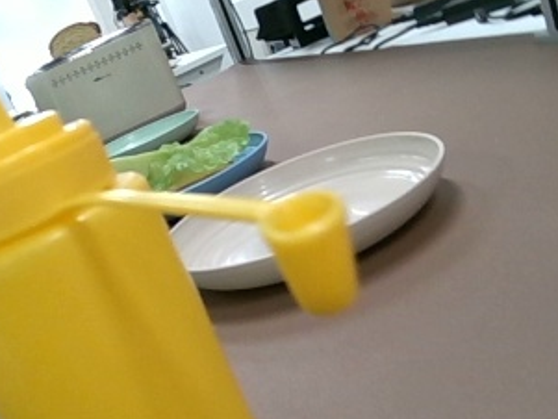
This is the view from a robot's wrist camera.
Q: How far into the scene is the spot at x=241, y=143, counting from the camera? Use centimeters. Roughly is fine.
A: 70 centimeters
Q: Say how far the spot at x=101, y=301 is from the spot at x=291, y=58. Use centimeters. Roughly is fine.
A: 142 centimeters
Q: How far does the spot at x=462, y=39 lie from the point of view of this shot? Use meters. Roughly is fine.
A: 0.95 meters
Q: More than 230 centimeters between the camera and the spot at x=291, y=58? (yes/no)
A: No
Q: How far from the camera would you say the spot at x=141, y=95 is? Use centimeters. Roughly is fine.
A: 127 centimeters
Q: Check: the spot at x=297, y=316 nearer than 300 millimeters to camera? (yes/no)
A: No
